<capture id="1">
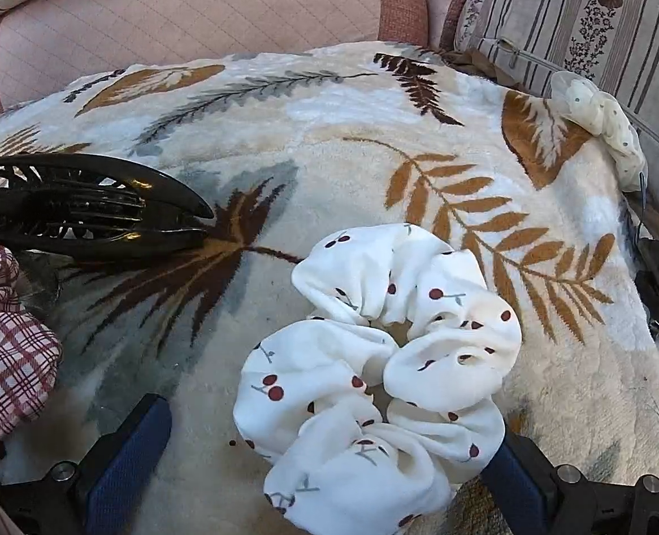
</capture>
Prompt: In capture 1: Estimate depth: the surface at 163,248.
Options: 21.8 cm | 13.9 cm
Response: 13.9 cm

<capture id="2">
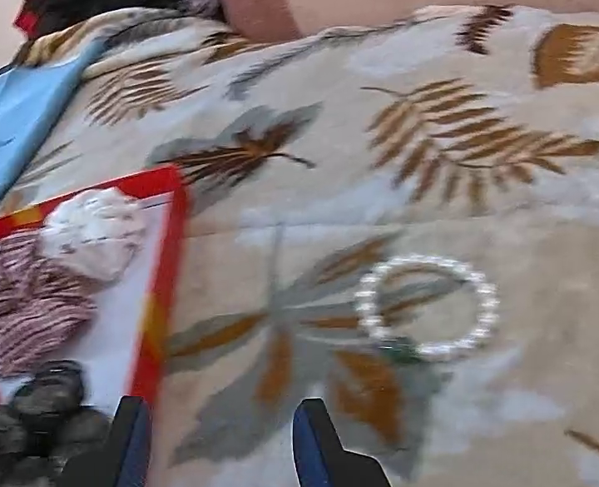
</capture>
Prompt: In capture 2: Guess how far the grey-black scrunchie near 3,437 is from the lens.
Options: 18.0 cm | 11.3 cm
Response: 18.0 cm

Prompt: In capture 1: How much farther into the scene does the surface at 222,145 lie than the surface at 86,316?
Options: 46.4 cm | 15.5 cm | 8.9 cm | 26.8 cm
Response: 8.9 cm

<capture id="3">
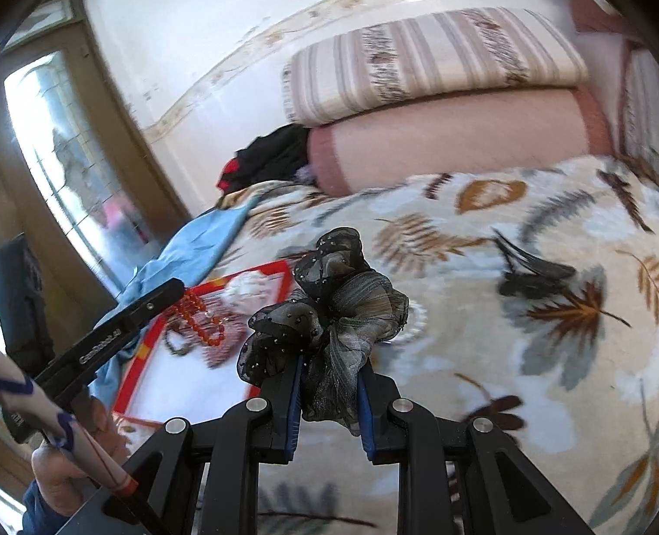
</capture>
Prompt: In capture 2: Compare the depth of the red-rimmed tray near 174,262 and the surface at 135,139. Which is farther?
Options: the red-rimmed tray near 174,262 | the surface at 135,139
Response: the surface at 135,139

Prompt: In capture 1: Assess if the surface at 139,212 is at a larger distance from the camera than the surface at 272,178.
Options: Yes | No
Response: No

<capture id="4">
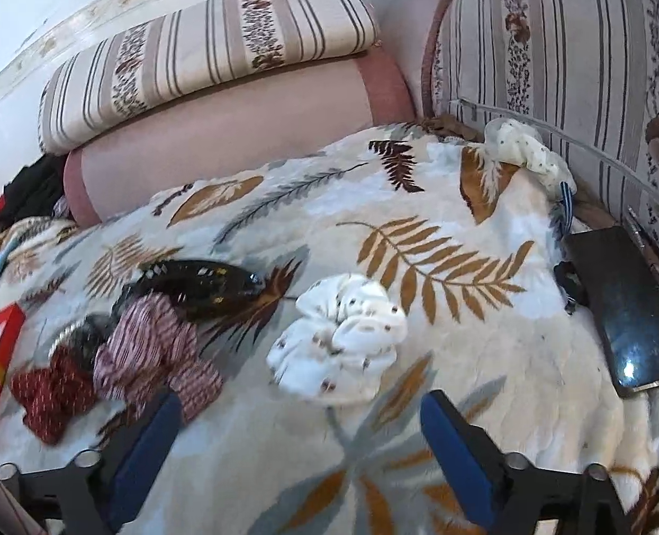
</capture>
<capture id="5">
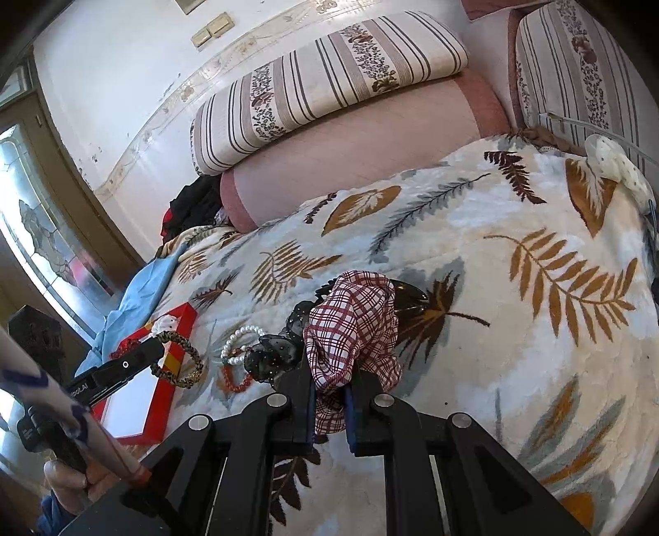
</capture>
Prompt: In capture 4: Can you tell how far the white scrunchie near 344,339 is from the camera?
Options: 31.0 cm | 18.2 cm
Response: 18.2 cm

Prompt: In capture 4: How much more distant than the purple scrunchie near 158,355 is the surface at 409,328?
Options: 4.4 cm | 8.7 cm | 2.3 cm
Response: 4.4 cm

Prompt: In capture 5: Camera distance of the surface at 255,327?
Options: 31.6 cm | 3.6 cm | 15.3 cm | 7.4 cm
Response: 31.6 cm

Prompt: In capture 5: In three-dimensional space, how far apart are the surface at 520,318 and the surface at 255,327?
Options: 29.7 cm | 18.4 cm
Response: 29.7 cm

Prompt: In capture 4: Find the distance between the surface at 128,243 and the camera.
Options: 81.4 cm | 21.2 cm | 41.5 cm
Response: 41.5 cm

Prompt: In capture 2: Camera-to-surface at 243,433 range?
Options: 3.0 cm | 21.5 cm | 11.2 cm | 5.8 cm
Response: 21.5 cm

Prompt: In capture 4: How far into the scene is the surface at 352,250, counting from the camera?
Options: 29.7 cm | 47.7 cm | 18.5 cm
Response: 29.7 cm

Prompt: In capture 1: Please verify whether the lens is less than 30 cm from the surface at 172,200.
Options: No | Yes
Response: Yes

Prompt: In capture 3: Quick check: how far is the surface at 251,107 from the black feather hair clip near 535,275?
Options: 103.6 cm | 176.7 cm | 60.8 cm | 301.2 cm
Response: 103.6 cm

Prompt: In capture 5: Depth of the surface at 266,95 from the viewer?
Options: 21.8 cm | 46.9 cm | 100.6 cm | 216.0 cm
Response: 46.9 cm

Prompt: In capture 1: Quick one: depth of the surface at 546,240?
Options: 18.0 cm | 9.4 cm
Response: 18.0 cm

